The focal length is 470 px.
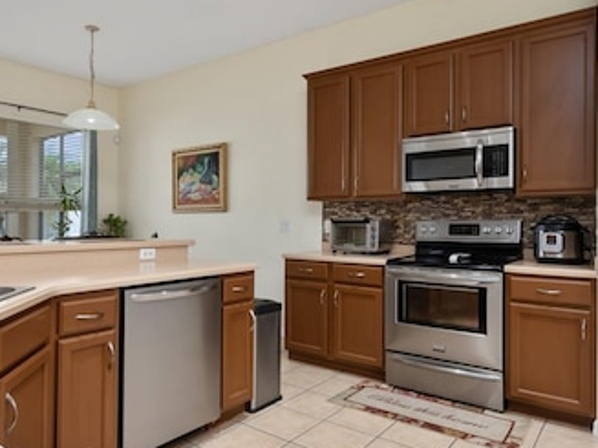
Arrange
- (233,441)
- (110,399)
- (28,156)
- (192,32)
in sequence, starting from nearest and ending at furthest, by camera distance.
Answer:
(110,399) < (233,441) < (192,32) < (28,156)

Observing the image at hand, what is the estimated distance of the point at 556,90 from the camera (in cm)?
287

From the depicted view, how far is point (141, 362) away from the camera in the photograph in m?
2.16

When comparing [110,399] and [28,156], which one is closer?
[110,399]

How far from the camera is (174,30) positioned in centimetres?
412

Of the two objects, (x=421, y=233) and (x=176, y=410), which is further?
(x=421, y=233)

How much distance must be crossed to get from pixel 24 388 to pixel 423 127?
2.80 m

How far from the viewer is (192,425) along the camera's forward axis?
7.89 feet

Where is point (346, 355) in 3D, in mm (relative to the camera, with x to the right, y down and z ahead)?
(330, 951, 3473)

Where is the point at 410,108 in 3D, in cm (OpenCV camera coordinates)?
(77, -82, 340)

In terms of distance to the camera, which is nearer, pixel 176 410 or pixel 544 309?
pixel 176 410

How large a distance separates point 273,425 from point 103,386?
1043 millimetres

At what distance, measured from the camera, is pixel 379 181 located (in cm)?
354

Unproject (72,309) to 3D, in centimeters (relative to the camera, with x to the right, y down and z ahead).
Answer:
(-94, 35, 191)

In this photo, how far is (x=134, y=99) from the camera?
5.78m

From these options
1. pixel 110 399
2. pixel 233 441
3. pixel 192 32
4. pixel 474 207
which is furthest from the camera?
pixel 192 32

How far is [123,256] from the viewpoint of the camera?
2848mm

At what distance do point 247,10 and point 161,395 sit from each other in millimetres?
2964

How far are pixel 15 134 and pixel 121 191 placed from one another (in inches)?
54.1

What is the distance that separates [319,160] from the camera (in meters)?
3.85

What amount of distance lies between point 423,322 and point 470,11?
2220 millimetres

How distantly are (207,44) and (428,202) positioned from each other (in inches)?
101

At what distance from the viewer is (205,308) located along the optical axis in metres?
2.45
